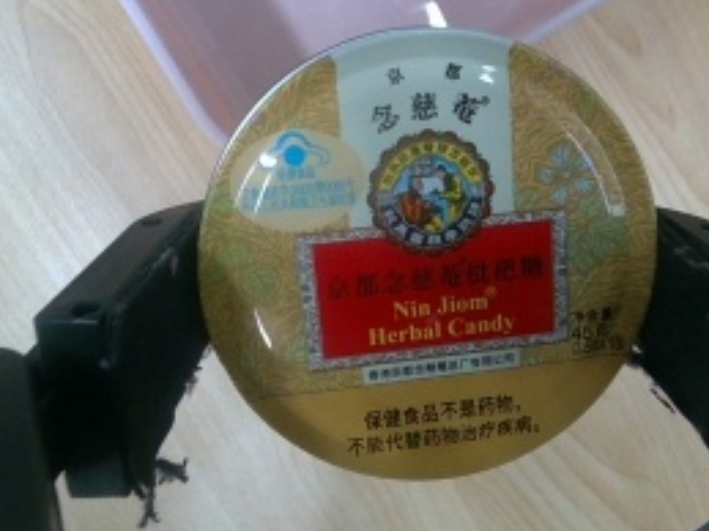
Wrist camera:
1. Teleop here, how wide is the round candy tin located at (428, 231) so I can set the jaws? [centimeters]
~6.4 cm
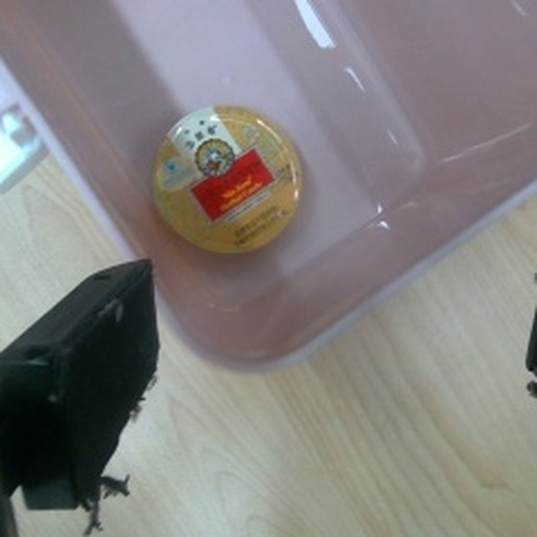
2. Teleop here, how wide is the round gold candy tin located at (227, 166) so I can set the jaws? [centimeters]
~6.9 cm
